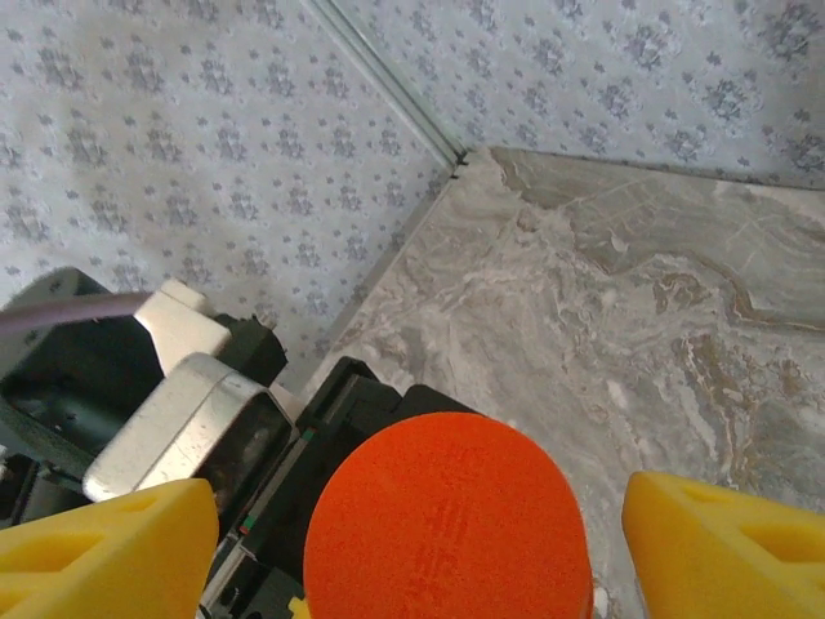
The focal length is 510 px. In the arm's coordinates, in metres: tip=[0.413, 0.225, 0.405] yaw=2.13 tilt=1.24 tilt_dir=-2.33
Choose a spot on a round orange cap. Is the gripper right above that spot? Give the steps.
Round orange cap: pixel (445, 510)
Spot straight below the gripper: (419, 500)
Offset right in the picture: about 0.004 m
Offset up in the picture: about -0.003 m
Picture right, in the arm's axes = (cos(yaw), sin(yaw)) = (cos(2.13), sin(2.13)) = (-0.531, 0.848)
Picture up, in the arm's axes = (-sin(yaw), cos(yaw)) = (-0.848, -0.531)
Move = offset right * picture right + offset up * picture up = 0.004 * (-0.531, 0.848) + (-0.003) * (-0.848, -0.531) = (0.000, 0.005) m
Goal = tip + move = (0.413, 0.225) + (0.000, 0.005) = (0.413, 0.230) m
Distance to move = sqrt(0.000^2 + 0.005^2) = 0.005 m
Lined up (within 0.02 m)? 0.005 < 0.02, so yes
